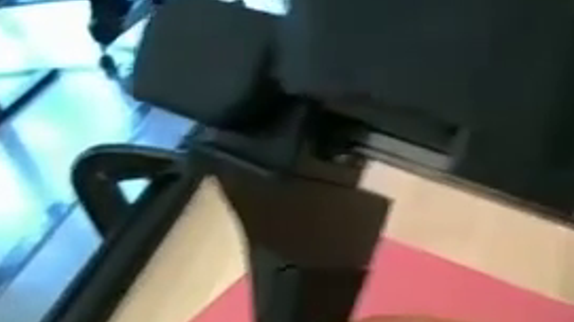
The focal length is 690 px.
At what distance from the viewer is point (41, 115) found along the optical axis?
9.373 feet

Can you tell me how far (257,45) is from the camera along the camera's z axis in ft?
0.466

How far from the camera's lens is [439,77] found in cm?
10.1

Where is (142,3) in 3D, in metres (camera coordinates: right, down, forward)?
(-0.539, -0.608, 2.967)

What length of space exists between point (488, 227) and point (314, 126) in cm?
24.8

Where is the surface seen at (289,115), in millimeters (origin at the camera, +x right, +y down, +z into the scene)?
(1, -9, 148)

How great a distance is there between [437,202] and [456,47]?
1.027 feet

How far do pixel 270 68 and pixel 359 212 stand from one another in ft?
0.159

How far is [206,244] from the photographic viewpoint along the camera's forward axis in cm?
43.1

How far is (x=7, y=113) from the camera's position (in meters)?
2.909

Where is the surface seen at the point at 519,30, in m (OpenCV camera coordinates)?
(0.032, -0.018, 0.093)

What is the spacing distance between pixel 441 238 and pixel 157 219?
0.597 feet

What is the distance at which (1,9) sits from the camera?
12.743ft

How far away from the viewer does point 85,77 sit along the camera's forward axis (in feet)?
10.055

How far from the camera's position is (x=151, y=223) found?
44.9cm

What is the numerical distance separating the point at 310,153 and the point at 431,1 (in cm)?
5.9

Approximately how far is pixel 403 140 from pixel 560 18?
0.059m

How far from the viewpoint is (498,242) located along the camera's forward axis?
359 mm
